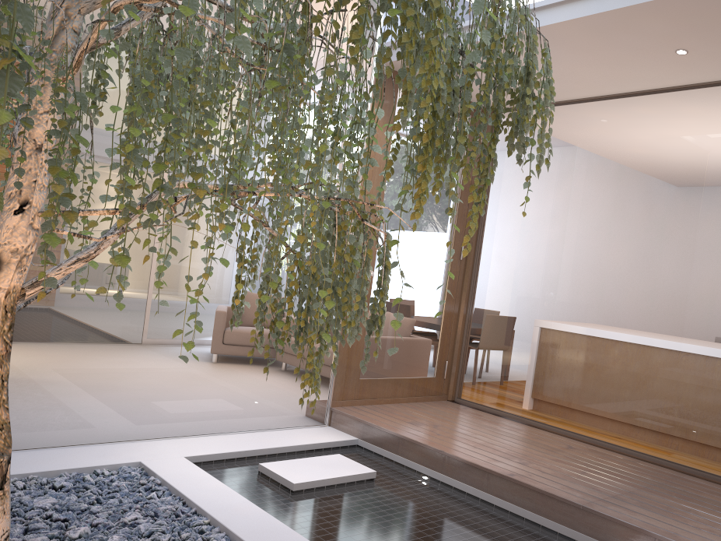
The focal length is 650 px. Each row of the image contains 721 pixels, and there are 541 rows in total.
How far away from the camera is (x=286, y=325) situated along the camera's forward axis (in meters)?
2.34

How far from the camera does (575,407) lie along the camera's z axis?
14.5 ft

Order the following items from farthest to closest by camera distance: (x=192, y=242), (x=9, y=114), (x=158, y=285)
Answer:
1. (x=158, y=285)
2. (x=192, y=242)
3. (x=9, y=114)

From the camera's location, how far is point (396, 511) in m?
3.35

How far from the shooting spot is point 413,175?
1889mm

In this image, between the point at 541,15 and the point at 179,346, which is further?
the point at 179,346

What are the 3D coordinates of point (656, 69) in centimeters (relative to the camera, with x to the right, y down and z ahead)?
(176, -127, 381)

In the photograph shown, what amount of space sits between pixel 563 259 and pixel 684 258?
3.33 ft

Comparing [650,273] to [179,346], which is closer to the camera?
[650,273]

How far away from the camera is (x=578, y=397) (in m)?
4.40

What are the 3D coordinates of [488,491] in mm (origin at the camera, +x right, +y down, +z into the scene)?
(688, 1214, 3505)

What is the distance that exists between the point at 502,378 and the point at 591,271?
117cm

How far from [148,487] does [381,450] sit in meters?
1.38

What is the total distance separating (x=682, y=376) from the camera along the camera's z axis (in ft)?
12.2

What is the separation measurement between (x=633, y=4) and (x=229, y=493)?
3060 mm

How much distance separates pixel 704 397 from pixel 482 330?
6.78ft

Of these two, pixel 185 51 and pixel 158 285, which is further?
pixel 158 285

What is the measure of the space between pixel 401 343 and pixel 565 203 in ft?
5.44

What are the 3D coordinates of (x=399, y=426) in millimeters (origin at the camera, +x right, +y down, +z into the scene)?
(259, 1035, 4408)

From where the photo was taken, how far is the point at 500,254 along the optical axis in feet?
17.2

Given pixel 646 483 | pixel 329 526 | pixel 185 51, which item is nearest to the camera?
pixel 185 51

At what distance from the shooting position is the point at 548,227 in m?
4.83

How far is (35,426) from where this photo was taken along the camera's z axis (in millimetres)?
4009
